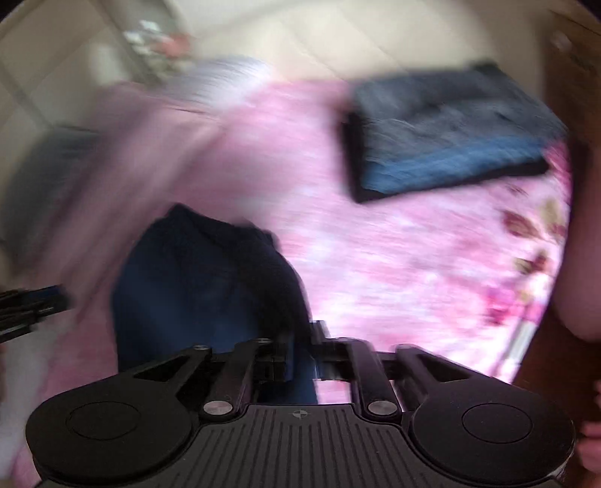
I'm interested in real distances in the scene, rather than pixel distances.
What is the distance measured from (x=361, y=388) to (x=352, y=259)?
1.132 feet

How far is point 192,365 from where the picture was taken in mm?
75

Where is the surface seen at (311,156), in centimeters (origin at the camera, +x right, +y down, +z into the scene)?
(3.2, -21.4, 54.0)

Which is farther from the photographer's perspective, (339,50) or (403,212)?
(339,50)

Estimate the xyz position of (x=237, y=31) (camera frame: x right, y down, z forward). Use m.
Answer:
(-0.202, -0.797, 0.702)

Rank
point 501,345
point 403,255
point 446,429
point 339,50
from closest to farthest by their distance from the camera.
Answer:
point 446,429 < point 501,345 < point 403,255 < point 339,50

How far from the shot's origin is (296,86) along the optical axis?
747 mm

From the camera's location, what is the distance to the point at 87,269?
1.880 ft

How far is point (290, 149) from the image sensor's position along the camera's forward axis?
0.580 metres

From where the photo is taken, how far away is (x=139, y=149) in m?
0.589

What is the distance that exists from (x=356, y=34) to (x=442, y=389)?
768 millimetres

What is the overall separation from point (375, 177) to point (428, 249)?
0.125 meters

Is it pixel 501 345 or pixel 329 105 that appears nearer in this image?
pixel 501 345

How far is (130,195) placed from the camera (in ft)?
1.995

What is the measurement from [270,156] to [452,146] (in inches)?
15.89

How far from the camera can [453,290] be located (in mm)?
322

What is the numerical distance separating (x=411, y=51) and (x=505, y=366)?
0.658 m

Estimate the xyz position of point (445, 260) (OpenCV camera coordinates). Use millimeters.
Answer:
(204, -2, 344)

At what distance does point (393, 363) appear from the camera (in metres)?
0.084

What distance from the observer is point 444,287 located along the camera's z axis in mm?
329

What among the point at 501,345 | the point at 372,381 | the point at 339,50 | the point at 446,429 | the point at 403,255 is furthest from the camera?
the point at 339,50

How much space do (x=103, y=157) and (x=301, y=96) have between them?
1.863ft

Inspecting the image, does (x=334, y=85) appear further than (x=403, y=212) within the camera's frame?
Yes
